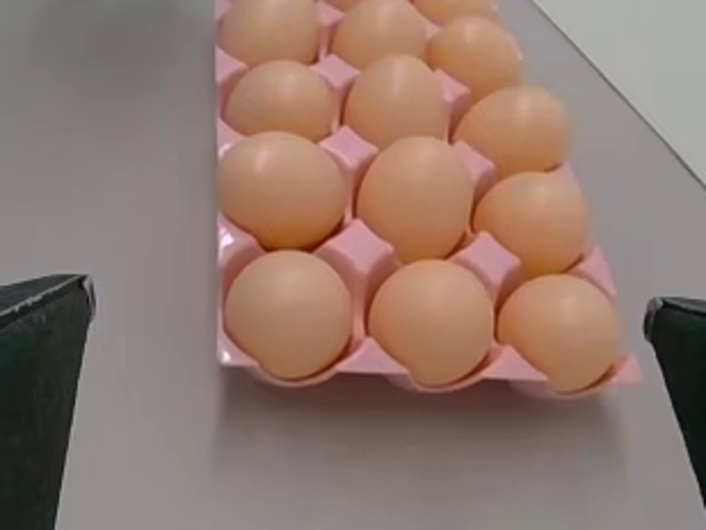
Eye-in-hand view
[request] Tell me how far into the scene the spot at (206, 423) sits, measured from the camera.
(A) 713 millimetres
(B) 1148 millimetres
(C) 442 millimetres
(D) 275 millimetres
[reply] D
[request] How far does the spot at (241, 195) lie from the point of view of this shot?
(A) 291 millimetres
(B) 63 millimetres
(C) 135 millimetres
(D) 29 millimetres
[reply] A
[request] how far is the spot at (453, 234) from the spot at (206, 423) in real life
(A) 63 millimetres
(B) 106 millimetres
[reply] B
[request] From the camera's point of view, how much farther is the spot at (453, 234) than the spot at (688, 403)?
(A) 217 millimetres
(B) 326 millimetres
[reply] A
[request] I need to know which is nearer the camera, the spot at (622, 90) or the spot at (243, 398).
(A) the spot at (243, 398)
(B) the spot at (622, 90)
[reply] A
[request] Distance of the spot at (172, 437) from the lens?
(A) 633 millimetres
(B) 268 millimetres
(C) 412 millimetres
[reply] B
